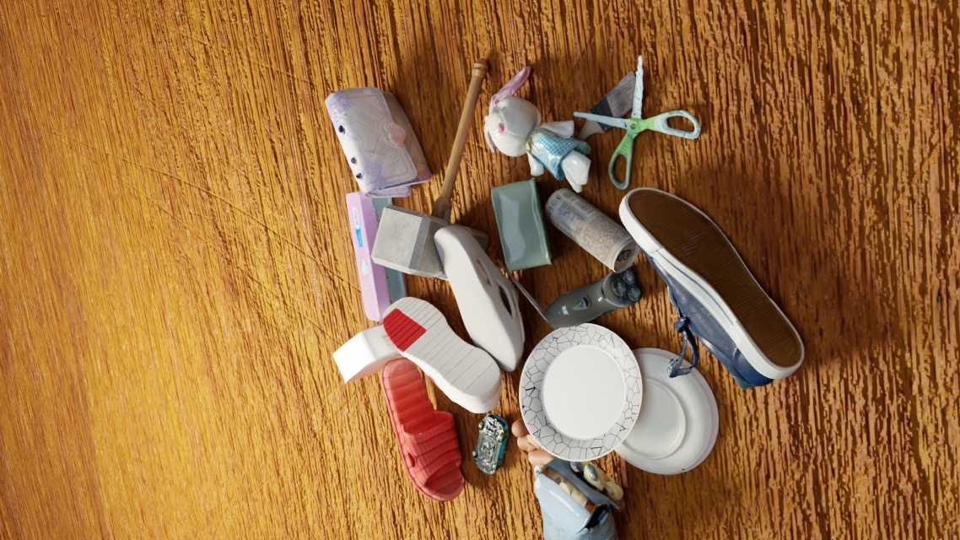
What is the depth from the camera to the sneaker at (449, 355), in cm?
120.9
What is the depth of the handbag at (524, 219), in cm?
106.8
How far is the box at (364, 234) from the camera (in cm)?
126.5
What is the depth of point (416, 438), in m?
1.212
